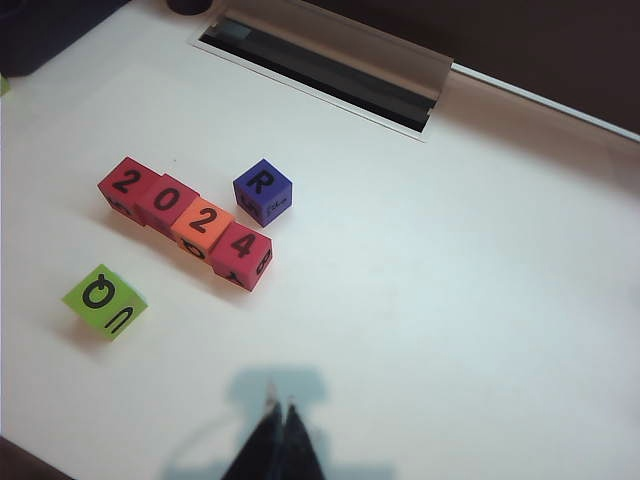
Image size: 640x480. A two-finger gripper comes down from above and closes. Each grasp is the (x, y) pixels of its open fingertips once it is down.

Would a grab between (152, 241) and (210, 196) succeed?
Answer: Yes

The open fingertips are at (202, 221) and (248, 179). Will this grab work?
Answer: No

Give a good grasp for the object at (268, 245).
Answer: [[164, 247], [216, 203]]

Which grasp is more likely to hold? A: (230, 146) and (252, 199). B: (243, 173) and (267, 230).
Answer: B

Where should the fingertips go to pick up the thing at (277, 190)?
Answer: [[229, 200], [293, 185]]

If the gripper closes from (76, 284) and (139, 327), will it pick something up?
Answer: Yes

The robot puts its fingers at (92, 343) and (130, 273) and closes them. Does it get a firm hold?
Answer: Yes

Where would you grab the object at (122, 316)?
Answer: [[75, 336], [140, 276]]

